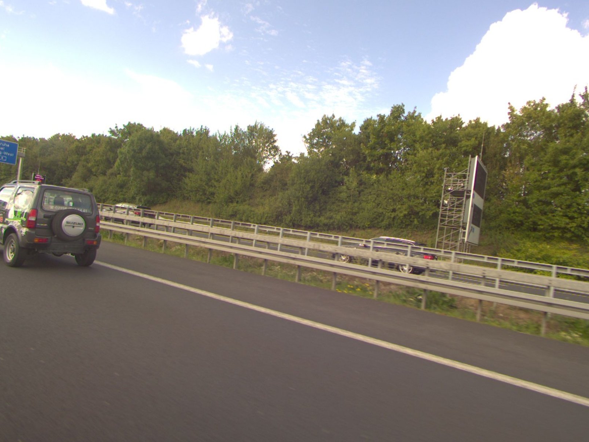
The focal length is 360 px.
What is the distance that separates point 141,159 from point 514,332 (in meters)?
48.9

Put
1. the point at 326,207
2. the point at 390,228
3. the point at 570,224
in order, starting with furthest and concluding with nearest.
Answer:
the point at 326,207, the point at 390,228, the point at 570,224

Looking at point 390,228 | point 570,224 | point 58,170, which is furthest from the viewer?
point 58,170

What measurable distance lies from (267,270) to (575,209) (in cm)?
2384

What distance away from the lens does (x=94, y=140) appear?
66.9 metres

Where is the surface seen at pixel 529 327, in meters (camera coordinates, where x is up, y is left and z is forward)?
(-2.33, -5.34, 7.93)

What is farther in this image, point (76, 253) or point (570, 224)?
point (570, 224)

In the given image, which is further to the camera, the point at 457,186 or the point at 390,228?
the point at 390,228

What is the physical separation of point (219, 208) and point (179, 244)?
2578 cm

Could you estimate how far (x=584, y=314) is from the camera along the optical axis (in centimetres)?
711

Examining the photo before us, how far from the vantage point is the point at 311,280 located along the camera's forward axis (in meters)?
12.5

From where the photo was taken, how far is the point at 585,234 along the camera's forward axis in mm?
25141

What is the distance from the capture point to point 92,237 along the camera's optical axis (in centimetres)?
720

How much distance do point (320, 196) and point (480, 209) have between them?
47.9 ft

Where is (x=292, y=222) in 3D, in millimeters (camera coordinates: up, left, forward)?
(-179, 139, 36907)

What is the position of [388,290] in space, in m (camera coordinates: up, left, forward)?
(-2.15, -3.05, 11.54)

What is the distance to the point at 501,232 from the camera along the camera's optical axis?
2896 centimetres

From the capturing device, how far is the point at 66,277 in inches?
285

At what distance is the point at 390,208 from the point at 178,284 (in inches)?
1090

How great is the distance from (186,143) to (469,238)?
131ft

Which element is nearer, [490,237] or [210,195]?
[490,237]

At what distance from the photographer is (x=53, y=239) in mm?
6818

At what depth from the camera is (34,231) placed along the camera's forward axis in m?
7.16
